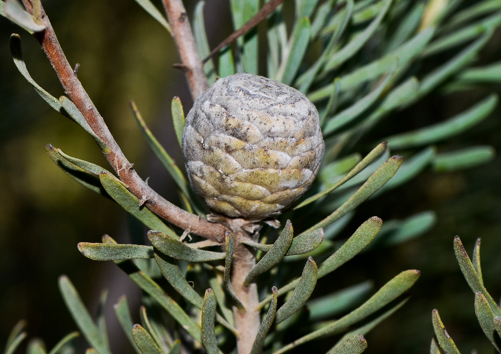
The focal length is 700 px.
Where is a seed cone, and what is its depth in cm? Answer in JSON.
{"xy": [251, 146], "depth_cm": 9.0}
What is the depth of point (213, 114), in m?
0.09
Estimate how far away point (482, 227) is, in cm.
15.9
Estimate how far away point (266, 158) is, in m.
0.09
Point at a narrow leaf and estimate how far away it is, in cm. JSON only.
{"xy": [378, 65], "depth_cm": 11.6}
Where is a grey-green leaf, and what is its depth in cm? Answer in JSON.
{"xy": [444, 126], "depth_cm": 12.5}
